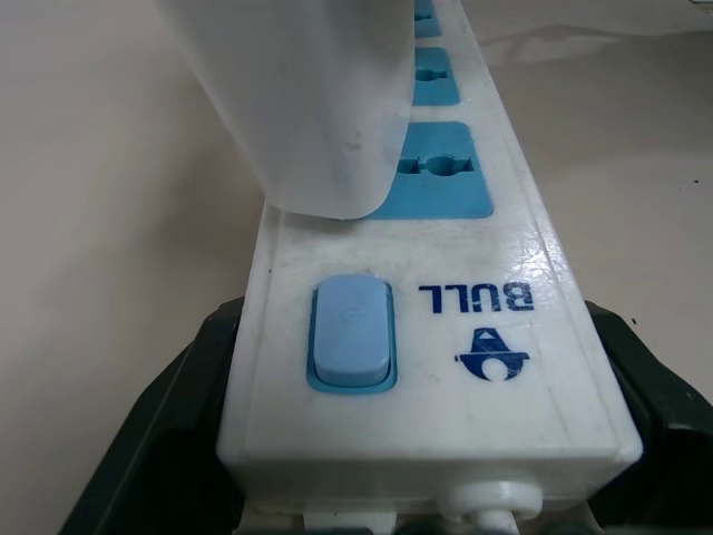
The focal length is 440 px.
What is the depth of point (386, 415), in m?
0.059
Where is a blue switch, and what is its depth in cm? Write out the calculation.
Location: (352, 348)
Opposite edges: (351, 274), (351, 392)
Apparent size = 392 - 274 = 118 px
True size: about 1.8 cm
Depth = focal length * true size / apparent size = 440 * 1.8 / 118 = 6.7 cm
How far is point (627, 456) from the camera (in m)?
0.056
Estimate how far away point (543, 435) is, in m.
0.057
